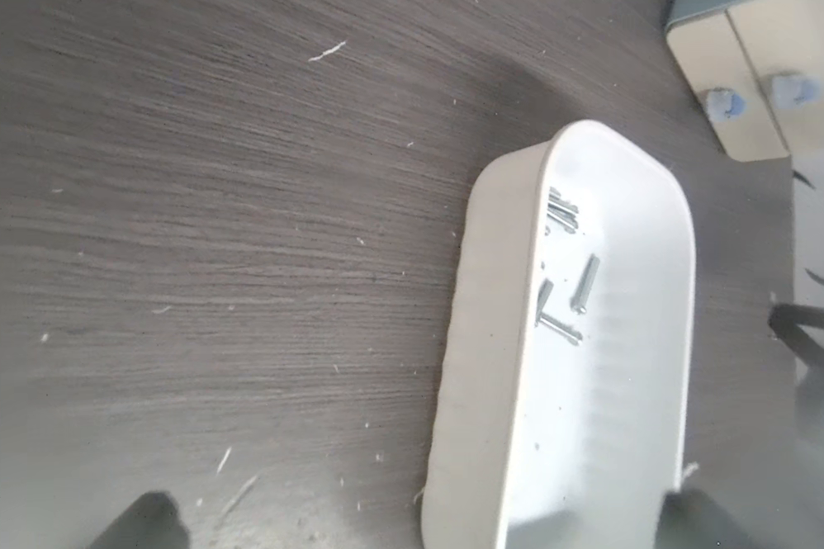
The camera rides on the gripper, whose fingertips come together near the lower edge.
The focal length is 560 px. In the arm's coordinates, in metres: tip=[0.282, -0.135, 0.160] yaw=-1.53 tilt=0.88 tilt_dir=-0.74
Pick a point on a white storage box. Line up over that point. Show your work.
White storage box: pixel (559, 418)
Going straight down, the gripper lands at: (152, 405)
Gap right in the image: about 0.247 m
Gap up in the image: about -0.037 m
Image right, in the arm's axes = (cos(yaw), sin(yaw)) = (cos(-1.53), sin(-1.53)) = (0.041, -0.999)
Image up, in the arm's axes = (-sin(yaw), cos(yaw)) = (0.999, 0.041)
Move = gap right * image right + gap up * image up = 0.247 * (0.041, -0.999) + (-0.037) * (0.999, 0.041) = (-0.027, -0.248) m
Goal = tip + move = (0.282, -0.135) + (-0.027, -0.248) = (0.255, -0.383) m
Distance to move = sqrt((-0.027)^2 + (-0.248)^2) = 0.249 m
Lined up before moving (within 0.02 m)? 0.249 >= 0.02, so no
